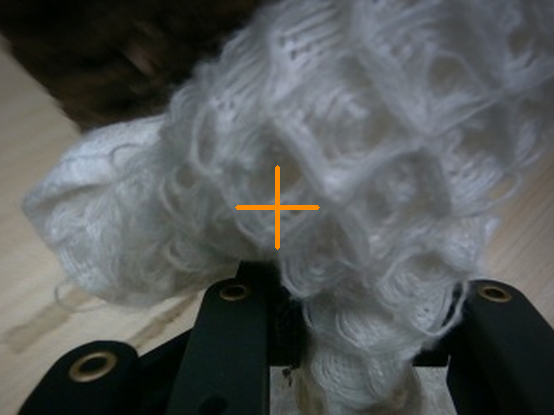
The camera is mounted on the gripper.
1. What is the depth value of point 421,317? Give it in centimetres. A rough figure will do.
7 centimetres
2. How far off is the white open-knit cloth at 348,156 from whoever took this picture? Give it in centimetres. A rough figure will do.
6 centimetres
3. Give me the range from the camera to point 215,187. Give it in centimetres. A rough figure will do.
6 centimetres
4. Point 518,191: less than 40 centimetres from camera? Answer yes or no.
yes
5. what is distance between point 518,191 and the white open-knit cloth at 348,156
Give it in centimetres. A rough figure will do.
12 centimetres
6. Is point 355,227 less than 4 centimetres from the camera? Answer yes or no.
no
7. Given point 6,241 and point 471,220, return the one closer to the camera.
point 471,220
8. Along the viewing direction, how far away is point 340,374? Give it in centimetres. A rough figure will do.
7 centimetres
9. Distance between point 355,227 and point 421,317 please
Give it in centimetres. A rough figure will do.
2 centimetres
